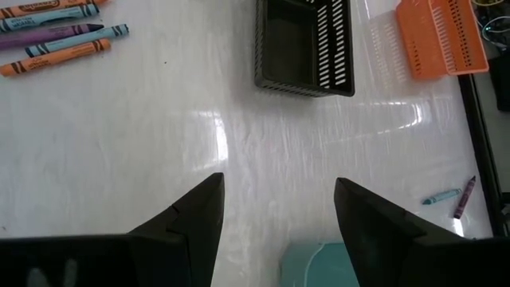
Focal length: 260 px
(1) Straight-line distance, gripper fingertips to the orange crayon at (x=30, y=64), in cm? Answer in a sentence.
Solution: The straight-line distance between the gripper tips and the orange crayon at (x=30, y=64) is 23.6 centimeters.
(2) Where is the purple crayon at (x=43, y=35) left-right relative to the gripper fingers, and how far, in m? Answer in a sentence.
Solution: Lining my fingers up with the purple crayon at (x=43, y=35) takes a sideways move of 0.191 meters left.
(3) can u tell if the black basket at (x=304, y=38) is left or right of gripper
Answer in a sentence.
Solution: With the gripper as reference, the black basket at (x=304, y=38) sits to the right.
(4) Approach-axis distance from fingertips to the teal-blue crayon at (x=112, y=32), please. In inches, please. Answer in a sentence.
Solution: The remaining forward travel before the fingers are even with the teal-blue crayon at (x=112, y=32) is 6.5 inches.
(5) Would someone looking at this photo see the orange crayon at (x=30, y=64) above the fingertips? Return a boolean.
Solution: True.
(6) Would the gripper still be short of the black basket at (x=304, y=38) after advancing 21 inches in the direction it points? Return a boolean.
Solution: False
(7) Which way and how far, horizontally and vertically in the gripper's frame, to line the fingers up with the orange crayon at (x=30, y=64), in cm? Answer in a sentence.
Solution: The alignment correction needed for the orange crayon at (x=30, y=64) in the gripper's own frame is 19.6 centimeters left and 4.4 centimeters up.
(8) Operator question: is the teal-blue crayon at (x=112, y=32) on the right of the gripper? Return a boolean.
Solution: False
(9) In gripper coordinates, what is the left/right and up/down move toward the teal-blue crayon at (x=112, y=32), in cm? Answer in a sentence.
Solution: Aligning the claw with the teal-blue crayon at (x=112, y=32) in the gripper's own frame takes 14.5 centimeters left and 7.0 centimeters up.
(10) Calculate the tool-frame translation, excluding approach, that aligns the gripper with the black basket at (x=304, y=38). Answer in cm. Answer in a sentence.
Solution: The in-plane displacement from the gripper axis to the black basket at (x=304, y=38) amounts to 5.2 centimeters right and 6.8 centimeters up.
